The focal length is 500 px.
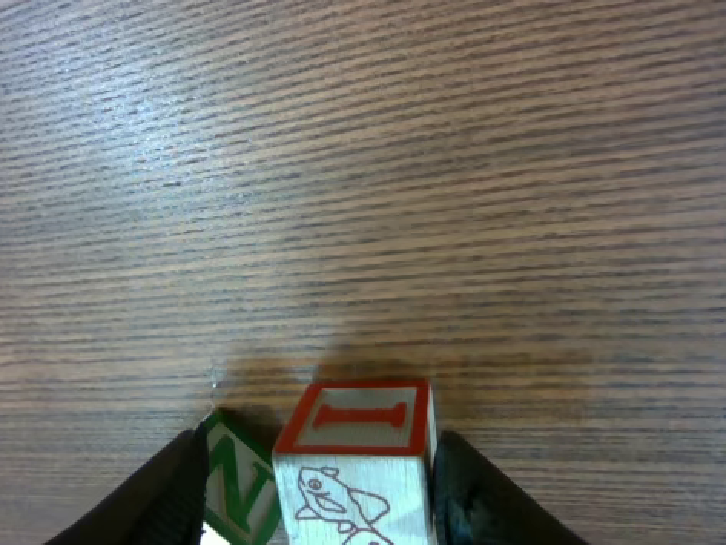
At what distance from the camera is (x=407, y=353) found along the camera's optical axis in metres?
0.12

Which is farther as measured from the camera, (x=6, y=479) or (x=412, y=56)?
(x=6, y=479)

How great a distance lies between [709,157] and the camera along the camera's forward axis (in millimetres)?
97

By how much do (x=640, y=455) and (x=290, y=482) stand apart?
0.08 m

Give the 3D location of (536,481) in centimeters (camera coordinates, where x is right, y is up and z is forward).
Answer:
(4.1, -4.9, 12.1)

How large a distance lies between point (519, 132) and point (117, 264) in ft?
0.33

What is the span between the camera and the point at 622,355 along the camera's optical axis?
0.359 feet

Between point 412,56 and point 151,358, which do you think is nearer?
point 412,56

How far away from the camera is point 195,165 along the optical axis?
114 millimetres

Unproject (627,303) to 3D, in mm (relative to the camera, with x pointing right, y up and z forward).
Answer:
(54, -6, 106)

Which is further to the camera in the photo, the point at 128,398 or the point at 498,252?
the point at 128,398

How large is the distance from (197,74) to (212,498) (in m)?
0.09

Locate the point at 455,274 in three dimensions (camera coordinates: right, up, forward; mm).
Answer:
(20, 0, 111)

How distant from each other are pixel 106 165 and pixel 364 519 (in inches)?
3.92

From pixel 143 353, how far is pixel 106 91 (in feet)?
0.22

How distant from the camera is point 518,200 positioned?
0.10 metres

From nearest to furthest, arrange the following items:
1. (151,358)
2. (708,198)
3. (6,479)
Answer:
(708,198)
(151,358)
(6,479)

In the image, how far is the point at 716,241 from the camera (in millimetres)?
101

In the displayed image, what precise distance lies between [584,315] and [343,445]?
0.188 feet

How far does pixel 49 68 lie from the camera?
113 millimetres

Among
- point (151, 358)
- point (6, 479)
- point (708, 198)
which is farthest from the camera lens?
point (6, 479)

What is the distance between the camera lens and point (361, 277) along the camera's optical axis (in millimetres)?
114

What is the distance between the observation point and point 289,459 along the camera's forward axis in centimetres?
9.3
